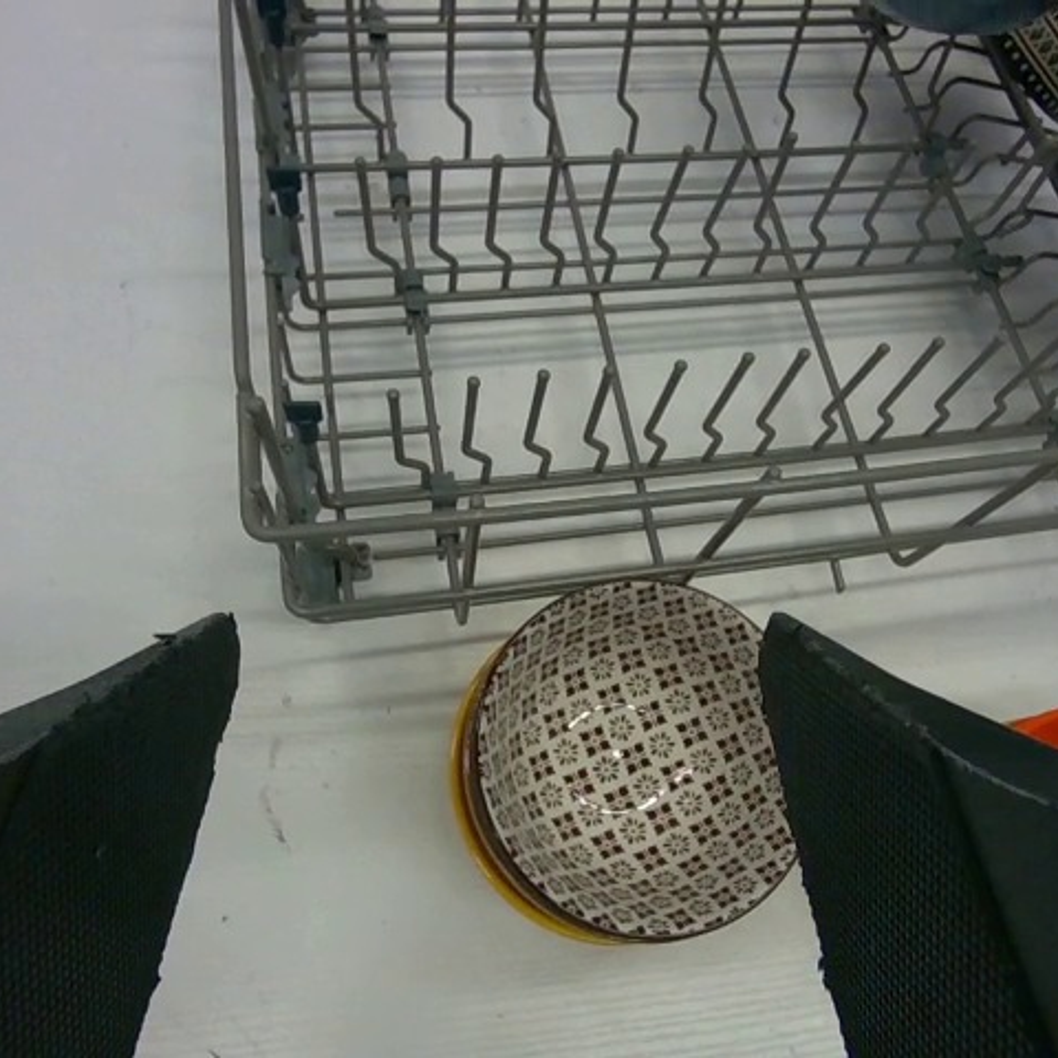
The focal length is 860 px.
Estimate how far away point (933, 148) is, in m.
0.50
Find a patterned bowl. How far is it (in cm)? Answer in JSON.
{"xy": [638, 757], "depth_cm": 33.8}
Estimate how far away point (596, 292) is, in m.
0.45
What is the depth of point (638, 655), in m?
0.34
